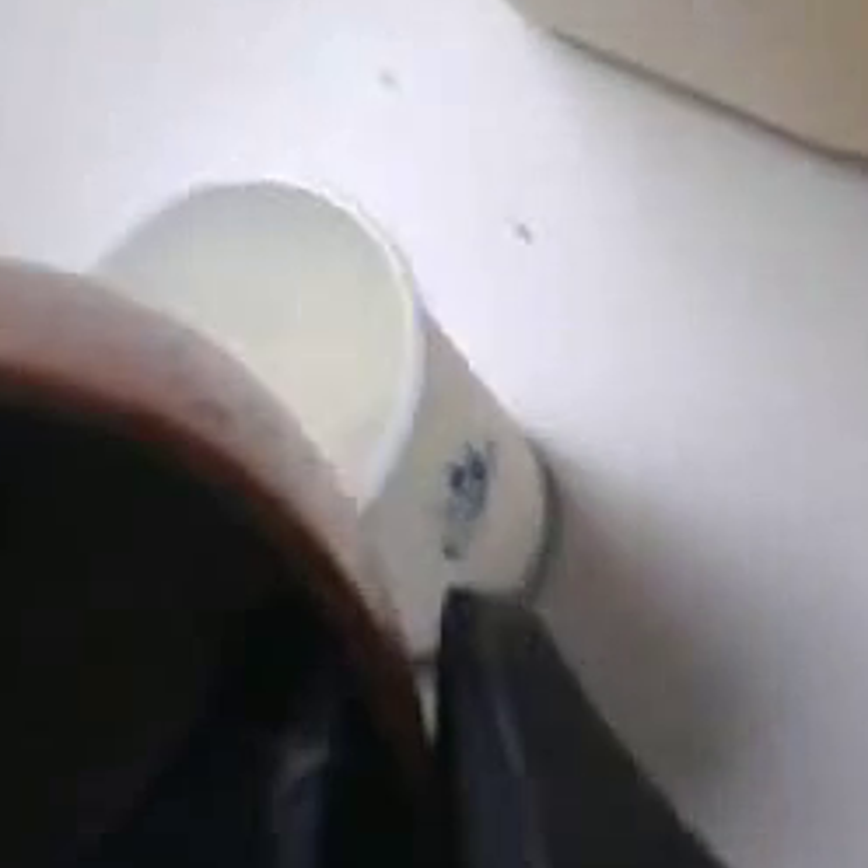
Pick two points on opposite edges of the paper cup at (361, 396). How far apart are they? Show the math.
True size ≈ 9.7 cm
Edge pixels: (189, 193), (523, 589)
Size in the image = √((523 - 189)² + (589 - 193)²) = 518 px
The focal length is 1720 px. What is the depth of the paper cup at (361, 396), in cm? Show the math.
Distance = focal length × true size / size in the image = 1720 × 9.7 / 518 = 32.2 cm
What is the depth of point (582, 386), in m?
0.350
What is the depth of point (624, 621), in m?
0.326
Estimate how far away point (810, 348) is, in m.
0.332
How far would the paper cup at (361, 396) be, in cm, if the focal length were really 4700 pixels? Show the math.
Distance = focal length × true size / size in the image = 4700 × 9.7 / 518 = 88.0 cm
